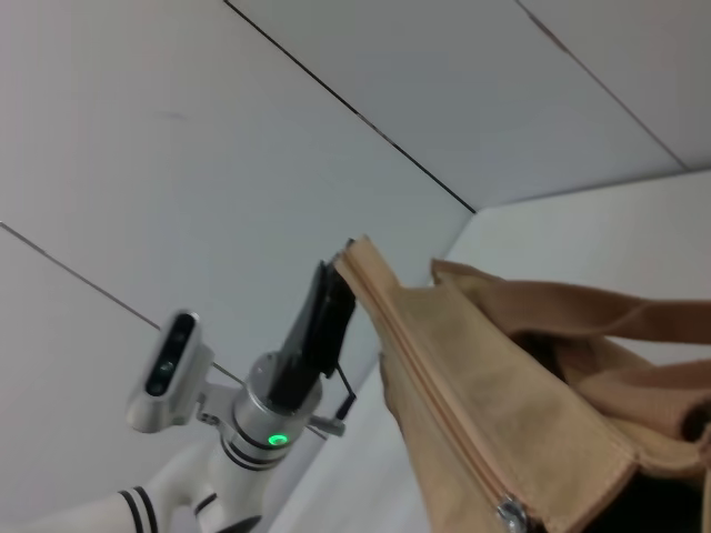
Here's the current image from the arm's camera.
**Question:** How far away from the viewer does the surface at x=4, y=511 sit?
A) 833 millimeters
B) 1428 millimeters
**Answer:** A

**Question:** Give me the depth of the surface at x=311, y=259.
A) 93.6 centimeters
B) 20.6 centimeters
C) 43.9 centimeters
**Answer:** A

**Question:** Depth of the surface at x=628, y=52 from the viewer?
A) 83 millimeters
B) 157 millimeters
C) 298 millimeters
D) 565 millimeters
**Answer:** D

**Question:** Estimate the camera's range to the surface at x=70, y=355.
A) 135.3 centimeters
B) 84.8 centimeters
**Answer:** B

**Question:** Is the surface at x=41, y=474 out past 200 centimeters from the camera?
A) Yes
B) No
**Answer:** B

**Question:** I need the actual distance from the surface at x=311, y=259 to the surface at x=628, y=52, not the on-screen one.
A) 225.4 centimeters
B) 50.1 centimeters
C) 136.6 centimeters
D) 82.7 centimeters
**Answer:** B

